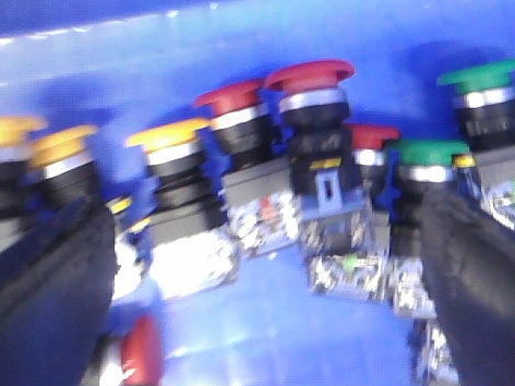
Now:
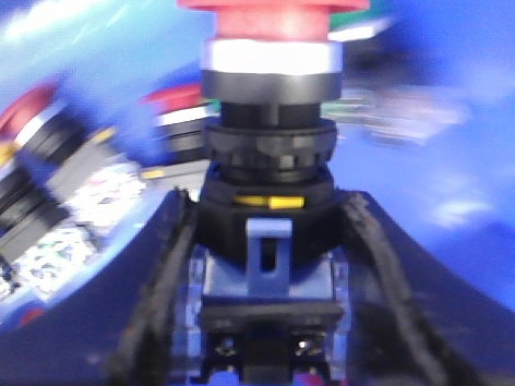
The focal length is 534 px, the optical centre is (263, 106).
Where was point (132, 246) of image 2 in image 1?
on the gripper
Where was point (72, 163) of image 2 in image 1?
[254, 166]
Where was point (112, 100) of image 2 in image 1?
hidden
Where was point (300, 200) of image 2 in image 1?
moved
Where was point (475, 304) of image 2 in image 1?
on the gripper
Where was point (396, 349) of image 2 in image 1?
on the gripper
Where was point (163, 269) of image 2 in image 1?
on the gripper
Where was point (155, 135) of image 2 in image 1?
hidden
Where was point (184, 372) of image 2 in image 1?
on the gripper
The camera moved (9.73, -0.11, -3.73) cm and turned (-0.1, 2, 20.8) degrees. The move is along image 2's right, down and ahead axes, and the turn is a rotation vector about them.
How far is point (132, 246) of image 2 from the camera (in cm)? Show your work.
In image 1: it moves with the camera, so can't triangulate
Depth by eye ≈ 8.9 cm
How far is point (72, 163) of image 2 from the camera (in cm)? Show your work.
In image 1: (254, 166)
Lens distortion: small
Without the rotation = (254, 166) rotated by (0.1, -2, -20.8) degrees = (257, 168)
Disparity in x = 257 − 72 = 185 px
Pixels from centre = 257 − 263 = -6 px
Depth = (focal length × move right − pixels from centre × move ahead) / disparity = (534 × 9.73 − (-6) × (-3.73)) / 185 = (5195.82 − 22.38) / 185 = 5173.44 / 185 = 28.0 cm
